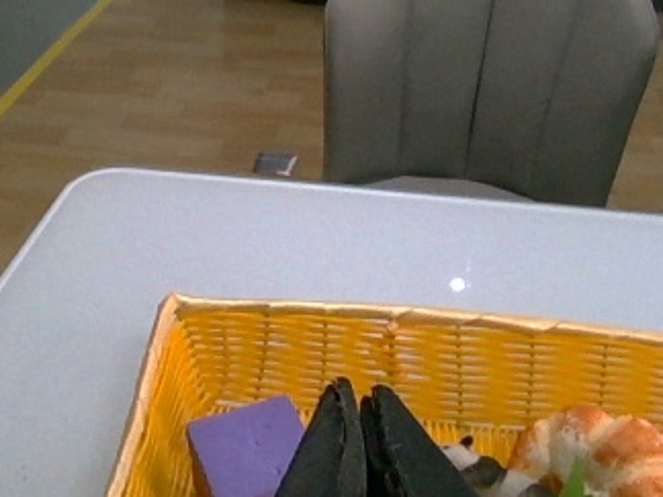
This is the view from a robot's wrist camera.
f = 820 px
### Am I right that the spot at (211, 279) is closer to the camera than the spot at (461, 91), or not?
Yes.

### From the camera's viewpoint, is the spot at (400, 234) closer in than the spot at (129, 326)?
No.

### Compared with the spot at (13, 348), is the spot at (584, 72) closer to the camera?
No.

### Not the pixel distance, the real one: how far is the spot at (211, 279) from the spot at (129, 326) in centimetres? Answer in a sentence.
A string stretched from the spot at (211, 279) to the spot at (129, 326) would measure 8.5 cm.

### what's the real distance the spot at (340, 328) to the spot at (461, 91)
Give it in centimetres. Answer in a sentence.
The spot at (340, 328) and the spot at (461, 91) are 67.6 cm apart.

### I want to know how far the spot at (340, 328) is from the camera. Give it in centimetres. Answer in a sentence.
The spot at (340, 328) has a depth from the camera of 50.6 cm.

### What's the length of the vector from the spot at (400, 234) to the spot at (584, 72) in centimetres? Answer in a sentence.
The distance separating the spot at (400, 234) and the spot at (584, 72) is roughly 44.1 cm.

